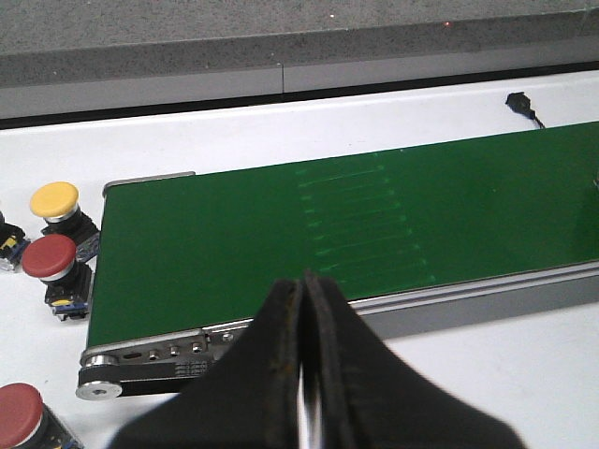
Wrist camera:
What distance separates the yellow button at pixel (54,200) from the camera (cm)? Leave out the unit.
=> 38.2
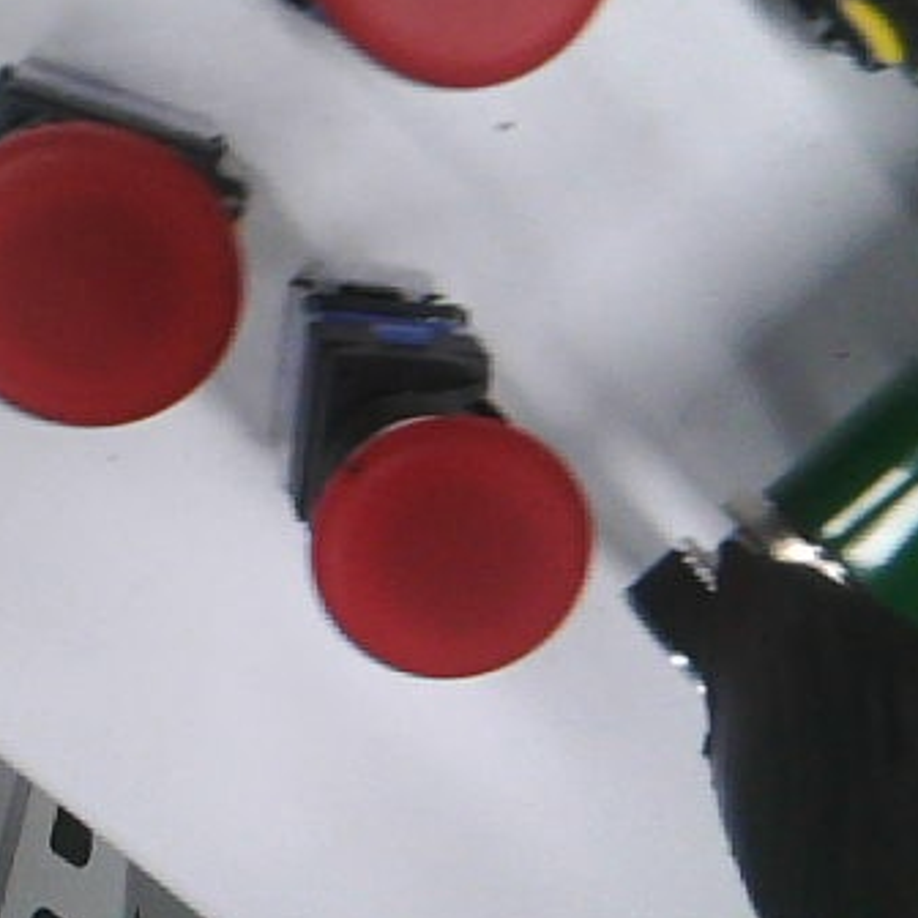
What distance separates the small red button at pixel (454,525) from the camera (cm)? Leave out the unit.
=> 17.6
